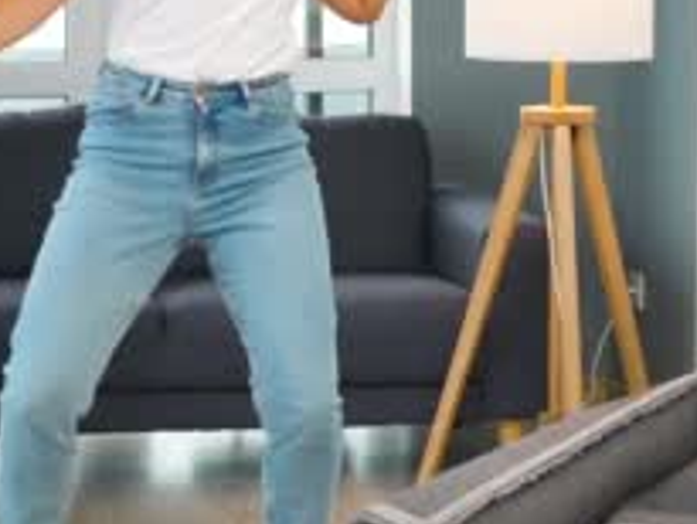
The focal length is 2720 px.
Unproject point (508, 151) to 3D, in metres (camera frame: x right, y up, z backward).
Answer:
(0.36, 0.25, -6.15)

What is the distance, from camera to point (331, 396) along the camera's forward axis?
403cm

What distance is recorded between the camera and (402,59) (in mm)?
6225

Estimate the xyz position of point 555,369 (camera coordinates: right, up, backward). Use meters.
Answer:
(0.40, -0.20, -5.23)

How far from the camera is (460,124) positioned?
6.12 metres

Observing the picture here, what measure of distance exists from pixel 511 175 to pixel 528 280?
0.26 metres

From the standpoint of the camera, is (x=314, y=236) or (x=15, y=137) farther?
(x=15, y=137)

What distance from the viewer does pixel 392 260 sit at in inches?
222

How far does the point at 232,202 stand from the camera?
3.99 m

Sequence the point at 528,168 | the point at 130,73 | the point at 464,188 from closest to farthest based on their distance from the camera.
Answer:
the point at 130,73 < the point at 528,168 < the point at 464,188

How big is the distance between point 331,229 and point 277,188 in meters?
1.61

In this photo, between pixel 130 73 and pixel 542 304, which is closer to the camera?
pixel 130 73

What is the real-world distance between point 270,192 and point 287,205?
3cm

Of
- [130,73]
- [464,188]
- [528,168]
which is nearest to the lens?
[130,73]

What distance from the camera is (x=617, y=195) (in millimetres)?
6170

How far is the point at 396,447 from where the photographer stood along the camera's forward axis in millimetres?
5680

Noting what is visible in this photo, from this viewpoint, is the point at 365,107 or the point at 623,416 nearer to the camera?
the point at 623,416

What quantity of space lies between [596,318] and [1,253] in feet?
4.54

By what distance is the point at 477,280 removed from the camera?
16.6ft

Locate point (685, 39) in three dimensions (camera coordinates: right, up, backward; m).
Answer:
(0.71, 0.47, -5.70)

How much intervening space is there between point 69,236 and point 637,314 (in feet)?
7.55

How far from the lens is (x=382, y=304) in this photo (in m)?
5.19

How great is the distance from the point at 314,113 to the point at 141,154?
2.26 m
